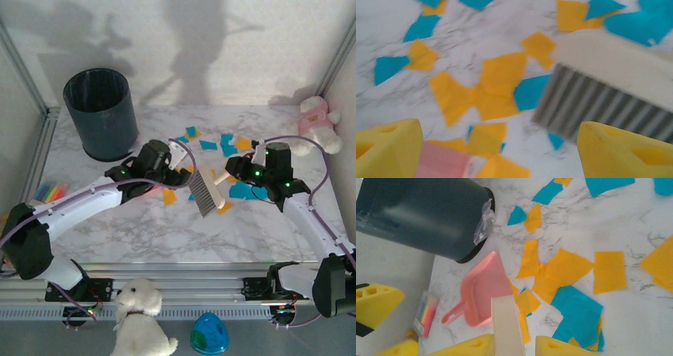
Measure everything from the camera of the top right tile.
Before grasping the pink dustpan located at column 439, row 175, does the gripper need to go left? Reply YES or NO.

YES

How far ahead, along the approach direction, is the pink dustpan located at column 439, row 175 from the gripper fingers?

9.4 cm

